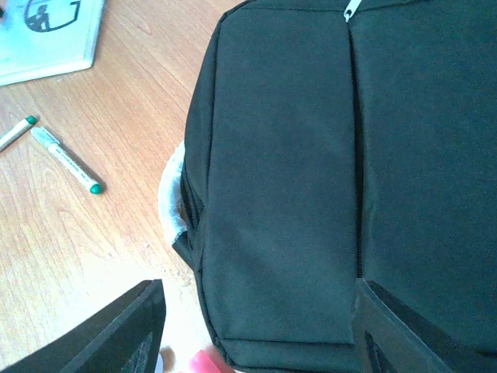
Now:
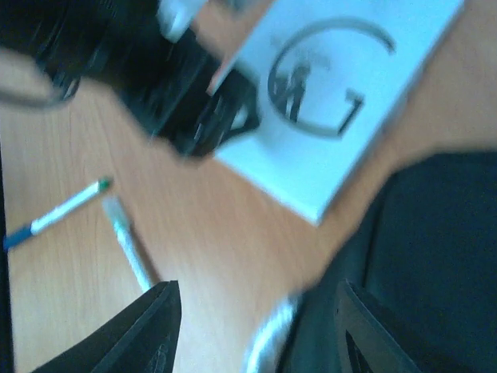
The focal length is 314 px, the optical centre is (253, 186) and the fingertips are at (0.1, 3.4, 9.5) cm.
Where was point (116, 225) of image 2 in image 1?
[47, 144]
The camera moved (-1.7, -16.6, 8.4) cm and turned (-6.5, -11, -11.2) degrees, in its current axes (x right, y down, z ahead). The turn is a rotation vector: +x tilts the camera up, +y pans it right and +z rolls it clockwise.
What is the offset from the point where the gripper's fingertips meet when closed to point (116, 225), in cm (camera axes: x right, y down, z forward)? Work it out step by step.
In image 1: (47, 144)
Lens distortion: small
With the camera's turn undone = (47, 144) rotated by (6.5, 11, 11.2) degrees = (134, 82)
Shift in y = 82 - 225 = -143 px
Pixels from centre = 82 - 186 = -104 px
Depth = (focal length · move down - pixels from centre · move ahead) / shift = (314 · (-16.6) - (-104) · 8.4) / (-143) = (-5212.4 - (-873.6)) / (-143) = -4338.8 / (-143) = 30.3 cm
Right of the camera ≈ -13.4 cm
Down from the camera ≈ 3.7 cm
From the fingertips = (right, down, depth) - fingertips = (-13.4, 3.7, 30.3) - (0.1, 3.4, 9.5) = (-13.5, 0.3, 20.8) cm
Between the fingers? no
